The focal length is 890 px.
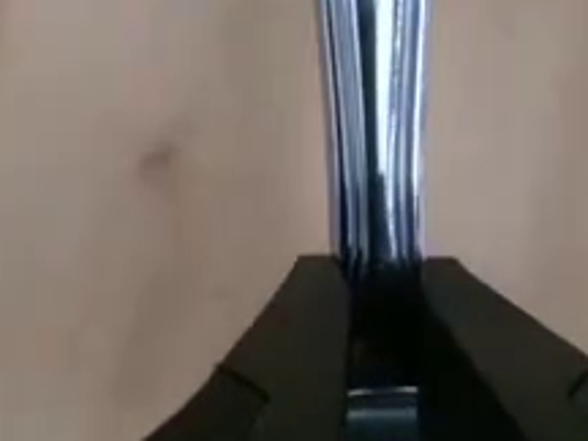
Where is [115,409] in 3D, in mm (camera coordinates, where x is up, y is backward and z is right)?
(-29, -140, -28)

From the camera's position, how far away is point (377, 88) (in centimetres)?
10.3

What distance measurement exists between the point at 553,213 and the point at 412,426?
0.062 m

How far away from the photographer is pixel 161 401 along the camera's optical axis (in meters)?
0.141

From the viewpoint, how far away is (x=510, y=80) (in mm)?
148

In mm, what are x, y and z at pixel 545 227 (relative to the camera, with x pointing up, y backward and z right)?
(-1, -150, 42)

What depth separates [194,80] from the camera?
0.461 feet

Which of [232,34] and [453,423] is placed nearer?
[453,423]

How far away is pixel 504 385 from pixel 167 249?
77mm

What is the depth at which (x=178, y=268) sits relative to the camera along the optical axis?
141mm

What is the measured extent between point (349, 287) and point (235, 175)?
49mm

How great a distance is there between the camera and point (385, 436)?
0.103 metres

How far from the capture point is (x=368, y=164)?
0.104 m

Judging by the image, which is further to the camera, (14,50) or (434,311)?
(14,50)

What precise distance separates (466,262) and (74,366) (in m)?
0.065

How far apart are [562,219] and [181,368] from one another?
0.223 ft

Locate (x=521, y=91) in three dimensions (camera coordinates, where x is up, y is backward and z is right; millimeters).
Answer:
(22, -149, 38)

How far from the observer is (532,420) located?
6.8 cm

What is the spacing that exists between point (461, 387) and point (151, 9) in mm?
84

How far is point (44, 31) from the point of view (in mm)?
137
